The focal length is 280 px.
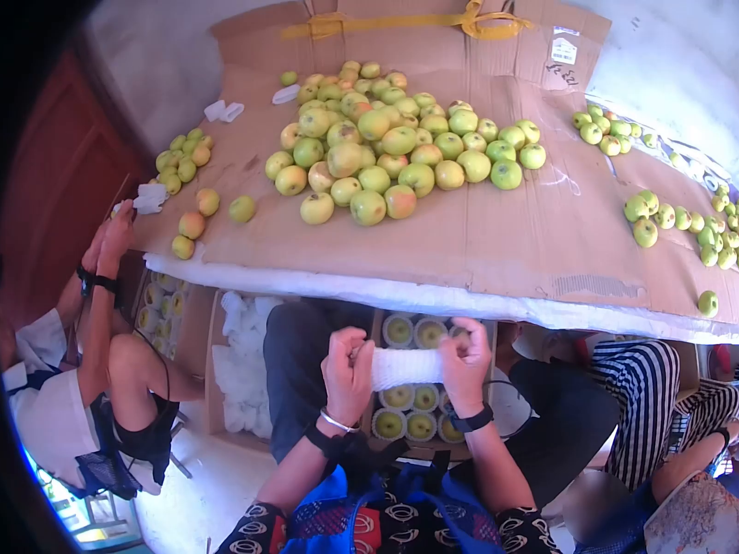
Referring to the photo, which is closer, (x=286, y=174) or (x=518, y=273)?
(x=518, y=273)

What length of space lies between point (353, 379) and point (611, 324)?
0.459 meters

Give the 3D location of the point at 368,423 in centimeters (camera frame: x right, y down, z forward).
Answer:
(-1.3, 33.9, 59.8)

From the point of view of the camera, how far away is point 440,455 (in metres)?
0.443

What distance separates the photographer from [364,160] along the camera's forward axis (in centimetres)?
50.0

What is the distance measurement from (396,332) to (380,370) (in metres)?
0.334

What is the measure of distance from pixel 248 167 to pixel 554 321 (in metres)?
0.735

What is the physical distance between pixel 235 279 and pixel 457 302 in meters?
0.408

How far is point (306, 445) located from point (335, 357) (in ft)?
0.441

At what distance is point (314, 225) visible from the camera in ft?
1.682

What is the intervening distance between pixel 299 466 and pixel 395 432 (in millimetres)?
335

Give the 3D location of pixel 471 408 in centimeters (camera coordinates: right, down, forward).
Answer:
(13.1, 17.7, 33.2)

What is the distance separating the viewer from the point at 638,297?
364 millimetres

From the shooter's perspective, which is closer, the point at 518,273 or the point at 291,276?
the point at 518,273

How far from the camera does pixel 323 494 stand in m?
0.272

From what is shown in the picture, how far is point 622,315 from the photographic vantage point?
366 mm

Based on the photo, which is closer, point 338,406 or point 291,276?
point 338,406

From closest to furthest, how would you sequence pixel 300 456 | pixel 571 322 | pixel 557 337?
pixel 300 456 < pixel 571 322 < pixel 557 337

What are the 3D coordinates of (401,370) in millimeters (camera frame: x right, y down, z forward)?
(39, 120, 349)

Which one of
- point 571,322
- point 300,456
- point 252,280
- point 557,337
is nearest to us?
point 300,456

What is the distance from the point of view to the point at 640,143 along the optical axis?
1.809 feet

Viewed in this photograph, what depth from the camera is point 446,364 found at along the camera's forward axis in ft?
1.138

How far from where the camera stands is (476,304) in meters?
0.424
